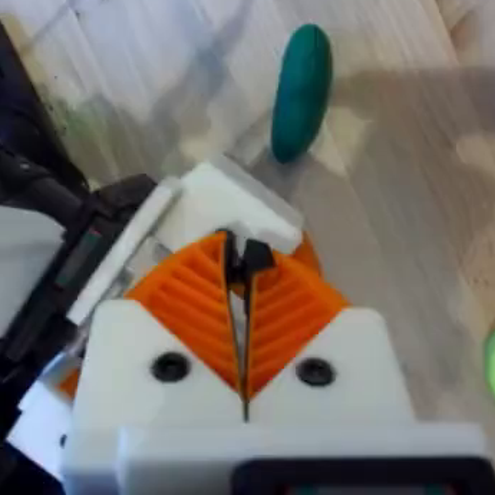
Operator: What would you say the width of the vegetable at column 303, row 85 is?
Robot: About 3.5 cm.
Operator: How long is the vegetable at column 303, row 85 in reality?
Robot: About 8.9 cm.
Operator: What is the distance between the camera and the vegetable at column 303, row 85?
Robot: About 33.5 cm.
